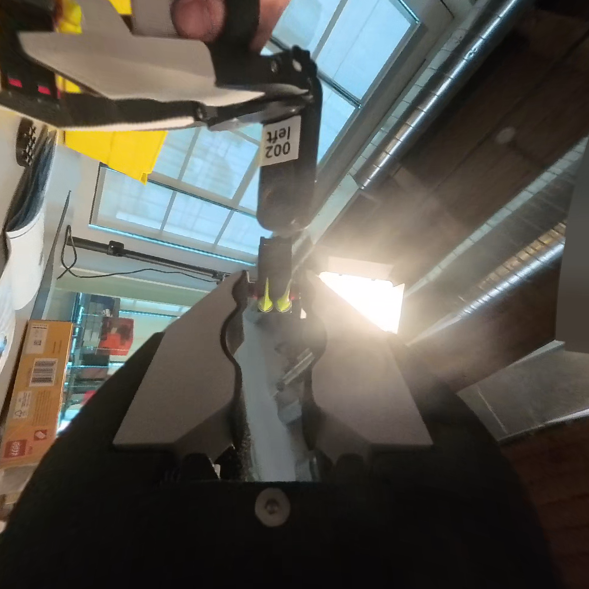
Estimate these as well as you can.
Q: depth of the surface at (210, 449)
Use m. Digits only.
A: 0.07
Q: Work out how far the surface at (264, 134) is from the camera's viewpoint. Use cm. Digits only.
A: 23
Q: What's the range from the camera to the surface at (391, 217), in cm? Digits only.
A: 284
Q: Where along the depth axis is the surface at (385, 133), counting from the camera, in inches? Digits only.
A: 102
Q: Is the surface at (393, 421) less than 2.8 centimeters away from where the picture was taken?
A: No
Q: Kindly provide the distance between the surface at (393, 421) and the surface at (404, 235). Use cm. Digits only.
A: 286
